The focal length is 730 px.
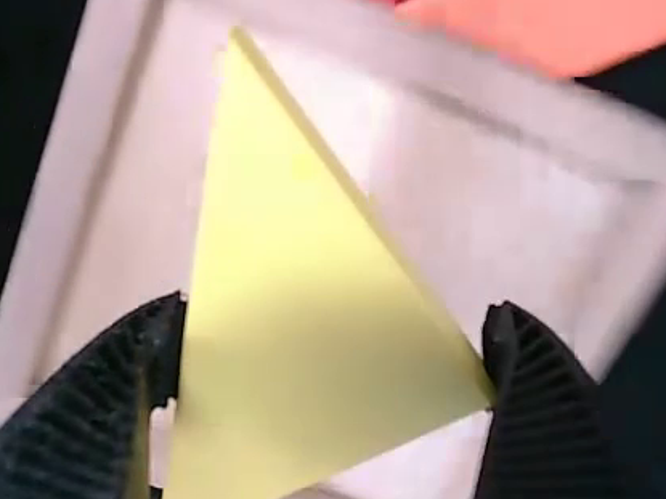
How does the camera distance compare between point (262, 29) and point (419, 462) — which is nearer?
point (262, 29)

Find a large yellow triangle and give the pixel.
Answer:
(292, 329)

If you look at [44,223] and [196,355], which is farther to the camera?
[44,223]

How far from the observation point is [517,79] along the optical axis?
5.46 inches

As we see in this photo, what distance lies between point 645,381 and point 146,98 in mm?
125

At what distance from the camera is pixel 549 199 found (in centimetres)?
14.8

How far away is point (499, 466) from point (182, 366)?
0.054 meters

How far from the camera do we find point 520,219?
0.149 m

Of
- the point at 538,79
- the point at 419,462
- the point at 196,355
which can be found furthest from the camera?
the point at 419,462

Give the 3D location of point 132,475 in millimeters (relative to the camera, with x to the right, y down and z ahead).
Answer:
(-25, 28, 91)

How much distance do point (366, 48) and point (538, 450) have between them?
77 millimetres

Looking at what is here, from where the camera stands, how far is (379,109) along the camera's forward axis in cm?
13.9

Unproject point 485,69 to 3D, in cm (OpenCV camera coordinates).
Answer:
(2.8, -3.4, 13.7)

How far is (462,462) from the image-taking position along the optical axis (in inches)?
6.96

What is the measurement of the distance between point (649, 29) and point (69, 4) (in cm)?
10.7

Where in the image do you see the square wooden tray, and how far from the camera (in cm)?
(85, 201), 14.3 cm

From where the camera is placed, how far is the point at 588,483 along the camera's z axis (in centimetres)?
8.8

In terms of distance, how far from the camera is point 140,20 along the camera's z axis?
129 millimetres

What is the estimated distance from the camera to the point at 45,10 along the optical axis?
0.435 ft
